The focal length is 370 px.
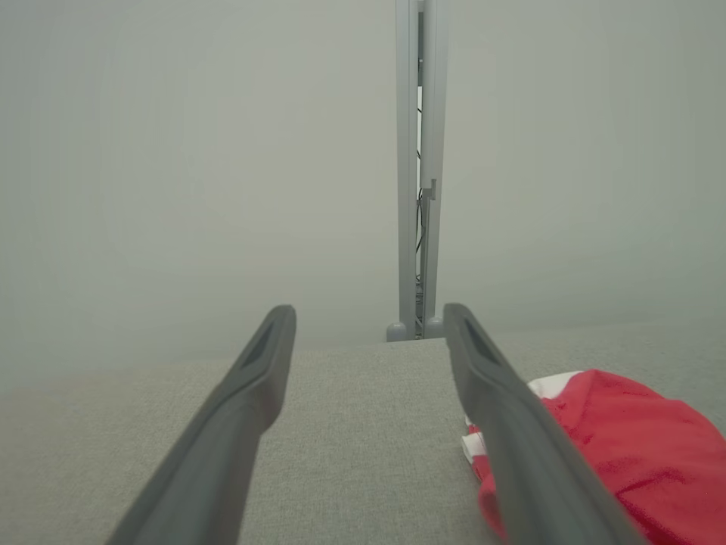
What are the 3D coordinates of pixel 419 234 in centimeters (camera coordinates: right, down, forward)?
(10.5, -7.1, 69.3)

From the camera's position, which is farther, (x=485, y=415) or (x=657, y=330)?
(x=657, y=330)

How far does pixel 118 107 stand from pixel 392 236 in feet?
1.618

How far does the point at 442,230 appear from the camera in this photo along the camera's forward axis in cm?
68.7

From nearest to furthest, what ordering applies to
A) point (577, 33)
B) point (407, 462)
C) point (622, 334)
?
1. point (407, 462)
2. point (622, 334)
3. point (577, 33)

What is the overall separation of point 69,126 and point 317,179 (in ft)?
1.332

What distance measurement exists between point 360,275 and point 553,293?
390mm

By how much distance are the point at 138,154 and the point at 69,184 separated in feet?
0.438

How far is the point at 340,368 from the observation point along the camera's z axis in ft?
1.252

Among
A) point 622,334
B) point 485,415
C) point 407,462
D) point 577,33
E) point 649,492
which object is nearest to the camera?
point 485,415

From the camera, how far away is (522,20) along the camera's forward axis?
1.936 ft

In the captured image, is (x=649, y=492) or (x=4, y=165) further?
(x=4, y=165)

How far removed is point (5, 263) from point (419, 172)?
765 mm

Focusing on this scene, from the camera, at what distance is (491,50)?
1.979ft

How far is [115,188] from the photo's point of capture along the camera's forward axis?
63.8 cm

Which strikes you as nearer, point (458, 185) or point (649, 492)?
point (649, 492)

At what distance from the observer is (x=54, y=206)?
642mm

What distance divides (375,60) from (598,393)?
1.883ft

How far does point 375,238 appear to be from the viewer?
68.0 centimetres

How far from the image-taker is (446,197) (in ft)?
2.199

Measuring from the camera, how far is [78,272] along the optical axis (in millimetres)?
676

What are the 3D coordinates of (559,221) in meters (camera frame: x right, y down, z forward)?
(0.368, -0.096, 0.684)

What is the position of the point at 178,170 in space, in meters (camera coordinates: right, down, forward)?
(-0.310, -0.171, 0.635)
